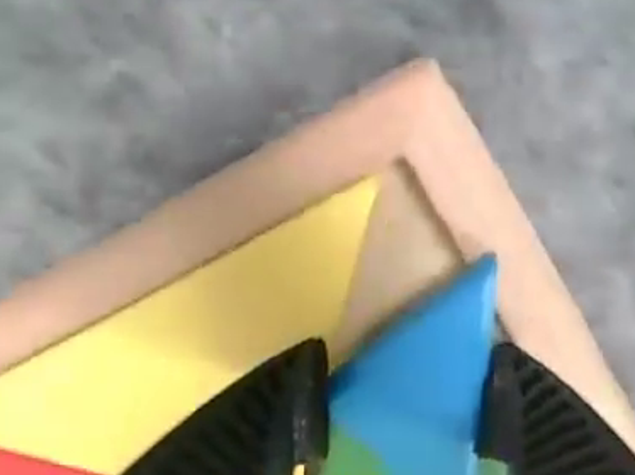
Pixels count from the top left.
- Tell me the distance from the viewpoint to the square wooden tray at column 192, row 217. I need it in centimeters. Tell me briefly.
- 12.1 centimeters, roughly.
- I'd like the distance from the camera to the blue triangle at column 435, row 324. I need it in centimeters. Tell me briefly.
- Its depth is about 11.6 centimeters.
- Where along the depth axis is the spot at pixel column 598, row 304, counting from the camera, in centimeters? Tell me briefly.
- I'd estimate 12.3 centimeters.
